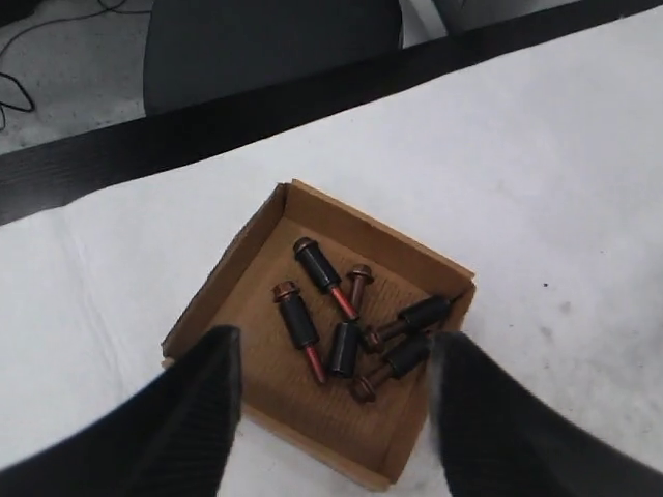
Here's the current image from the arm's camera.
For the log: distance between the spot at pixel (x=624, y=466) and the box located at (x=239, y=271)?
Answer:
0.314 m
For this photo, is the box located at (x=239, y=271) or the spot at pixel (x=432, y=179) closer to the camera?
Answer:
the box located at (x=239, y=271)
Farther one, the spot at pixel (x=607, y=375) or the spot at pixel (x=624, y=466)?
Answer:
the spot at pixel (x=607, y=375)
Camera distance of the spot at pixel (x=190, y=38)?
Answer:
0.818 m
